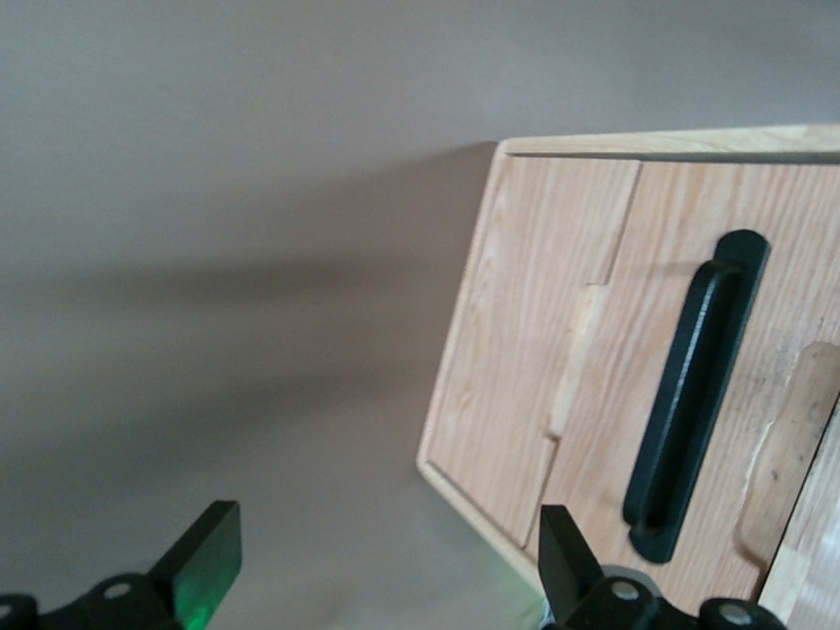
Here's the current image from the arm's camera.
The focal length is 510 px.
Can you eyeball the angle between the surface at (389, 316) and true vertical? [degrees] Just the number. 90
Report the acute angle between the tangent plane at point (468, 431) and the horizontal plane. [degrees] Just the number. 88
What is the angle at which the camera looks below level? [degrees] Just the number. 54
